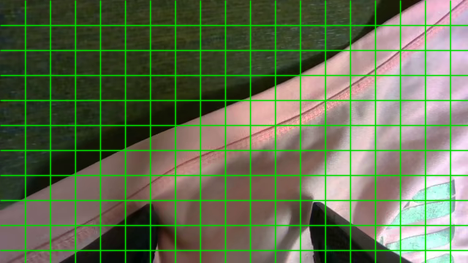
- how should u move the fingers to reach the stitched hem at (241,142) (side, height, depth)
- Right 0.4 cm, up 2.5 cm and forward 1.6 cm
